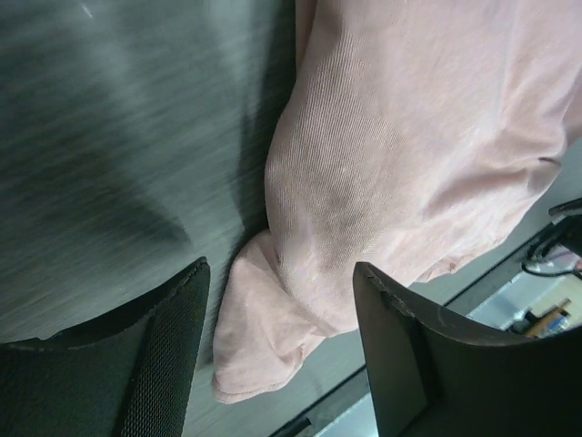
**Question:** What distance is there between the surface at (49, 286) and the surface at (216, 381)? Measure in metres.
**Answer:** 0.121 metres

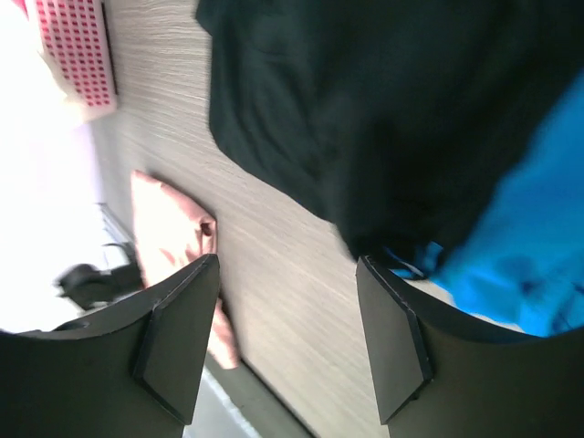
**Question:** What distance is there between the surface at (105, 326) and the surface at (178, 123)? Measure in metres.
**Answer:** 0.423 metres

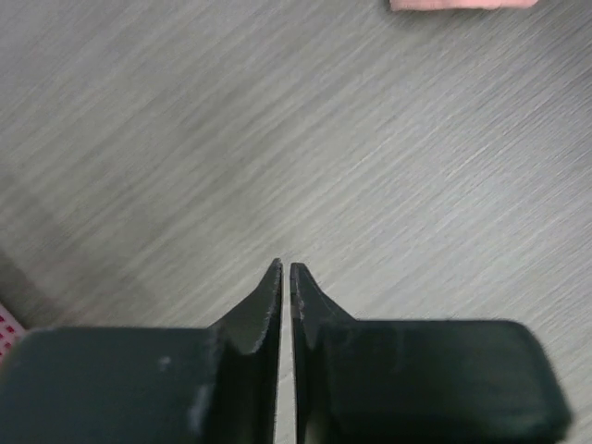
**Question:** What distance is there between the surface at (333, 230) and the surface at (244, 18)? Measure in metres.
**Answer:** 0.170 metres

